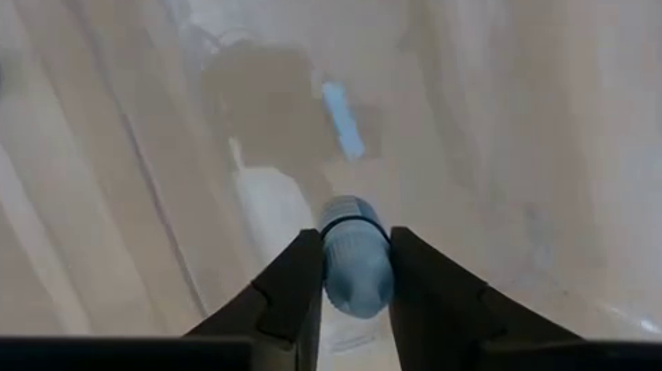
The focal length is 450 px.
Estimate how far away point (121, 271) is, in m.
0.218
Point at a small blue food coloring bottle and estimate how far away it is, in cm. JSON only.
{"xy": [355, 265], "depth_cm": 9.3}
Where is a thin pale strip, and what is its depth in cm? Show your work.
Pixel: (343, 120)
Endpoints: (329, 81), (357, 159)
Size in pixels = √((357 − 329)² + (159 − 81)²) = 83 px
Real size ≈ 4.0 cm
Depth = focal length × real size ÷ size in pixels = 450 × 4.0 ÷ 83 = 21.7 cm
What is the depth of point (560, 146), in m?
0.234
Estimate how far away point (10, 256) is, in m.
0.210
